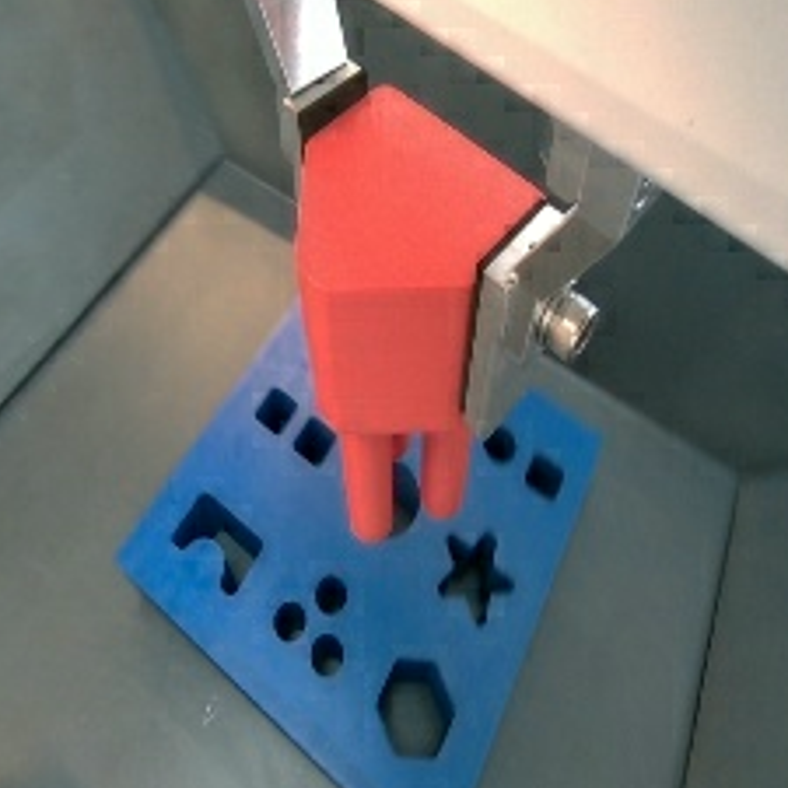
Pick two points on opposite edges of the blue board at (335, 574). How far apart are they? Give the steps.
Actual size ≈ 23.8 cm
Opposite edges: (153, 505), (526, 647)
Size in pixels = √((526 − 153)² + (647 − 505)²) = 399 px
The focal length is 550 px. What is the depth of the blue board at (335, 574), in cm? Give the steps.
Depth = focal length × actual size / size in pixels = 550 × 23.8 / 399 = 32.8 cm
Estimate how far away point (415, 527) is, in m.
0.34
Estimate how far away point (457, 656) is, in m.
0.32
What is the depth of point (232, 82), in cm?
49.5
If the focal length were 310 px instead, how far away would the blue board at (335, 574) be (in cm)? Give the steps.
Depth = focal length × actual size / size in pixels = 310 × 23.8 / 399 = 18.5 cm
